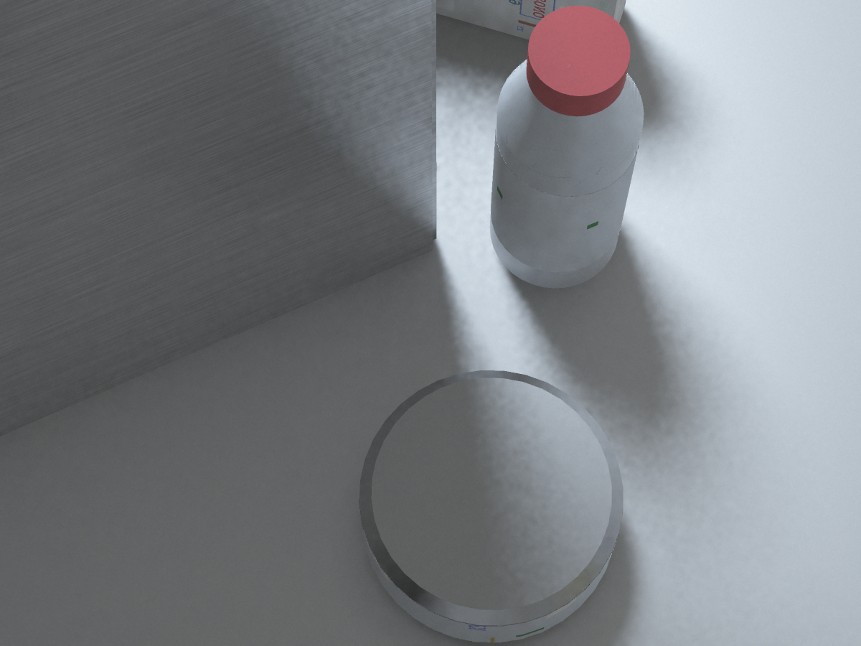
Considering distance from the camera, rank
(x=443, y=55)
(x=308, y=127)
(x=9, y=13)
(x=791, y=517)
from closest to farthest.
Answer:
(x=9, y=13) < (x=308, y=127) < (x=791, y=517) < (x=443, y=55)

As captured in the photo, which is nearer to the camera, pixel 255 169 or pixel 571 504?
pixel 255 169

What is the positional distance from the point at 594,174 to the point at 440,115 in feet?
0.401

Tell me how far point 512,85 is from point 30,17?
0.623ft

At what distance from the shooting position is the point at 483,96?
2.336 feet

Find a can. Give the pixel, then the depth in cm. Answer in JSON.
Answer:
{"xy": [490, 505], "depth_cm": 62.1}

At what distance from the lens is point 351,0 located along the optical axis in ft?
1.670

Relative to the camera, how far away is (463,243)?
0.691m

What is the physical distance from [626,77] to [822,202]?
0.438 ft

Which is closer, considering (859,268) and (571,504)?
(571,504)

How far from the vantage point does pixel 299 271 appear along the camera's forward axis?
65.4 centimetres

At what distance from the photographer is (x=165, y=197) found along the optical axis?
56.2cm

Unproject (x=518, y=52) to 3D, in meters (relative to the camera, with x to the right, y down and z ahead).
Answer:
(0.032, -0.100, 0.718)

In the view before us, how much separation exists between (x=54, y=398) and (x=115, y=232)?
0.110m

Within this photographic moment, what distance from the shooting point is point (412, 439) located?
629mm

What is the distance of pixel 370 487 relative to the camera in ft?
2.046

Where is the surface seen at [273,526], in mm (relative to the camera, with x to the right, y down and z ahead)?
(-53, 68, 655)

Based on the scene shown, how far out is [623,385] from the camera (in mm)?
672
